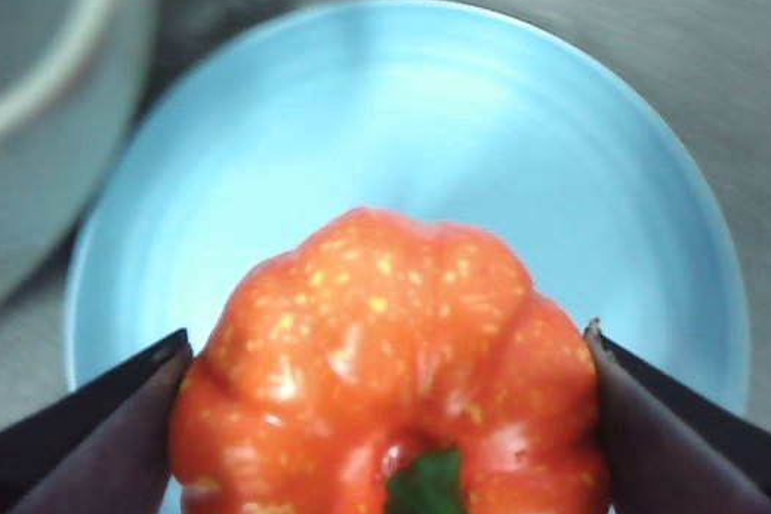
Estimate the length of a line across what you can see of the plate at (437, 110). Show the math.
Physical size ≈ 18.8 cm
Edges: (105, 188), (717, 210)
Apparent size = √((717 - 105)² + (210 - 188)²) = 612 px
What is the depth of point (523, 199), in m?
0.229
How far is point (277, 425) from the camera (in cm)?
10.0
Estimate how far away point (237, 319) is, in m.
0.108
